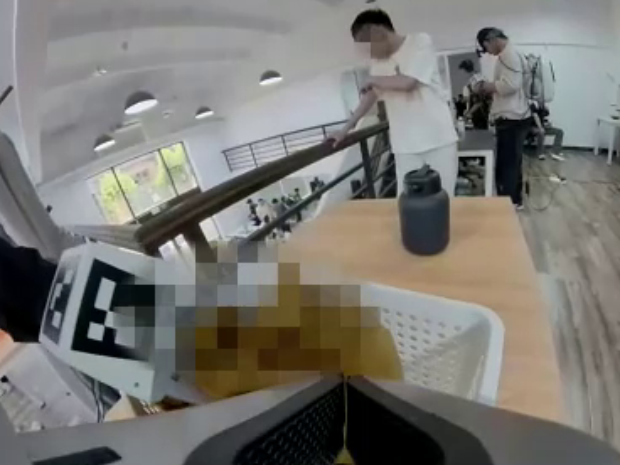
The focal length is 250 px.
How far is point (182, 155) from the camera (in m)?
5.824
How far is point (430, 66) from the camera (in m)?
1.125
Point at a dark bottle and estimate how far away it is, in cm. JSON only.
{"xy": [423, 213], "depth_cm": 59.9}
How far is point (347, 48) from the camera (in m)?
4.444
